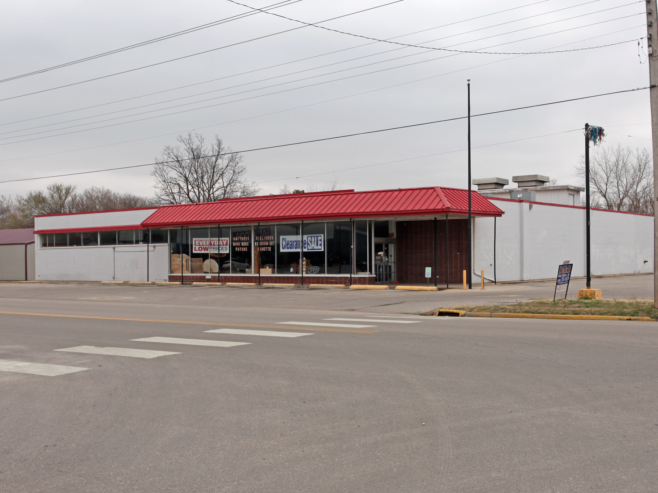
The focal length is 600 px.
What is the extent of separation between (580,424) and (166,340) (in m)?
8.27

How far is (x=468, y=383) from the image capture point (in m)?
7.33

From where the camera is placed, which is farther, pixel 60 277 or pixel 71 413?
pixel 60 277

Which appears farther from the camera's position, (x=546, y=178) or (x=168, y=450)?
(x=546, y=178)

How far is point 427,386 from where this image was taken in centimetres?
720

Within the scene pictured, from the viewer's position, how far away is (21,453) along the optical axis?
524 cm

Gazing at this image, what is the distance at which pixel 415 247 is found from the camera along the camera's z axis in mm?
32480

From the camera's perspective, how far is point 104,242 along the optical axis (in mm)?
41332

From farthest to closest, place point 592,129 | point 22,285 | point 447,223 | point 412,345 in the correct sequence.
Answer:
1. point 22,285
2. point 447,223
3. point 592,129
4. point 412,345

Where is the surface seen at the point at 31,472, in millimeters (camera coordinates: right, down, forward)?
(-2341, 1780, 4771)

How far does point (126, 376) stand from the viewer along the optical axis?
826cm

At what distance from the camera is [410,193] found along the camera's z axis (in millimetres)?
29200

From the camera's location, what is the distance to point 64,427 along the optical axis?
5.97m

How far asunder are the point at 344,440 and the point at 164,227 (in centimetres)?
3429

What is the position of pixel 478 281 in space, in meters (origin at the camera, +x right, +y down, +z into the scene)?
(7.98, 1.88, 31.75)

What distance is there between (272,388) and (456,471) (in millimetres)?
3245

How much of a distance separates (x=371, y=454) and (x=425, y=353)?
4.80 m

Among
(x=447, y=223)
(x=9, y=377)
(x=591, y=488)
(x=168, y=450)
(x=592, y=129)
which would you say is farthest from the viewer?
(x=447, y=223)

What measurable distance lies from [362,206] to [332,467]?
25591 mm

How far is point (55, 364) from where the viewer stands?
9264 millimetres

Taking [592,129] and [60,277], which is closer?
[592,129]

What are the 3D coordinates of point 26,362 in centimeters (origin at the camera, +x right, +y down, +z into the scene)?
(-478, 183, 959)

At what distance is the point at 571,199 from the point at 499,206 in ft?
41.7
